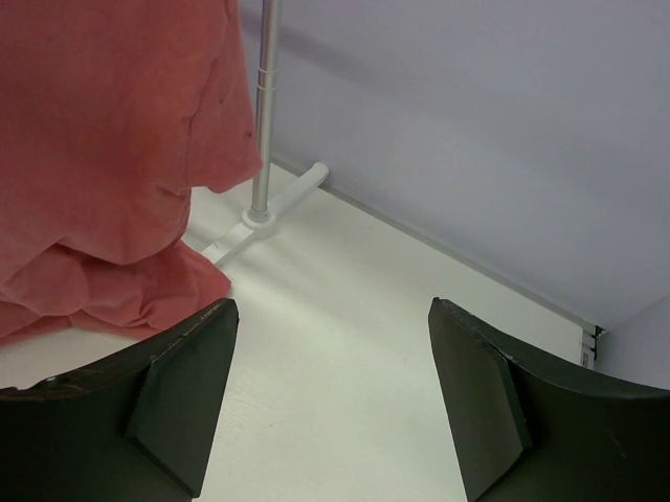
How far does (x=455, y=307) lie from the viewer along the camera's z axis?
129 mm

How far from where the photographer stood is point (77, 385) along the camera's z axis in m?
0.073

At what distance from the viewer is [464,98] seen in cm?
59.1

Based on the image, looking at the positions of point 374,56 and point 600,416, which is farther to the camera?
point 374,56

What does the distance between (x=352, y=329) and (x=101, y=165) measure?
39.3 centimetres

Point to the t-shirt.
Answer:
(106, 137)

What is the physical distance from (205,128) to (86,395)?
32.8 cm

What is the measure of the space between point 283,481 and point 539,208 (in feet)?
1.759

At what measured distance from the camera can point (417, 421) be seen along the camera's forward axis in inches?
21.62

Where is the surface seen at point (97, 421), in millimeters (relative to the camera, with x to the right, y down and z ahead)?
(-37, 28, 65)

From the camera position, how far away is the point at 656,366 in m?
0.581

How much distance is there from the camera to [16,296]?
1.366 ft

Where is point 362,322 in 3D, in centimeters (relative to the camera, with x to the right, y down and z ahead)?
(4.7, 11.1, 62.4)

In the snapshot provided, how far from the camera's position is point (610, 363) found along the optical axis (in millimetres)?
677

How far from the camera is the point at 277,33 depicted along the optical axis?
44.4 cm

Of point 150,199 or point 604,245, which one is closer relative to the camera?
point 150,199

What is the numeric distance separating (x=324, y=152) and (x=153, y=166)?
0.439 metres

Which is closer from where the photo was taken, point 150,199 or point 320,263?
point 150,199
